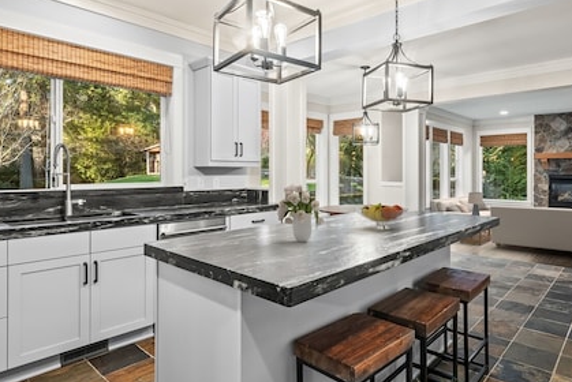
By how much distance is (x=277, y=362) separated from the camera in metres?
1.54

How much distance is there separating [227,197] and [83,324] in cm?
179

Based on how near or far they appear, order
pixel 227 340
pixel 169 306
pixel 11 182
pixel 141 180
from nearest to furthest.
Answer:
pixel 227 340 → pixel 169 306 → pixel 11 182 → pixel 141 180

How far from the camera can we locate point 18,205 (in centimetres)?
301

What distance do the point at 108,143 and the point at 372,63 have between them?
10.6 feet

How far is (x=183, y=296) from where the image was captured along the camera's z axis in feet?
5.34

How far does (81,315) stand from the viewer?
2.68m

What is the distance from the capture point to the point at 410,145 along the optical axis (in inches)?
228

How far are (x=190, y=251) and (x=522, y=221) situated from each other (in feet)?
17.8

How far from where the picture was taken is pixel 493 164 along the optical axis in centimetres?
935

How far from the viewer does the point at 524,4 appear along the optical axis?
2.35 m

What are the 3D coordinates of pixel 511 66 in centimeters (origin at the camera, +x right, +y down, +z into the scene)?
(297, -164, 464)

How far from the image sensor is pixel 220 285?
4.73 ft

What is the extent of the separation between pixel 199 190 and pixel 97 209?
0.94 m

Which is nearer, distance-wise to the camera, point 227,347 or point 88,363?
point 227,347

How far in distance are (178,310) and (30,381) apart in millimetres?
1490

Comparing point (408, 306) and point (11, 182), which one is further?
point (11, 182)

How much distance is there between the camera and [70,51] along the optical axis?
10.5ft

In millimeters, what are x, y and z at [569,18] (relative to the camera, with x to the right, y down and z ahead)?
(2608, -1584, 3148)

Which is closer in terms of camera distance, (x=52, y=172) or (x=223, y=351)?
(x=223, y=351)

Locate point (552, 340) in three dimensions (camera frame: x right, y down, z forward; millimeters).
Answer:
(1967, 1100, 2694)

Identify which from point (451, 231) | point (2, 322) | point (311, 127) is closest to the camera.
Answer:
point (451, 231)

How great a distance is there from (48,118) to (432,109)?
626 centimetres
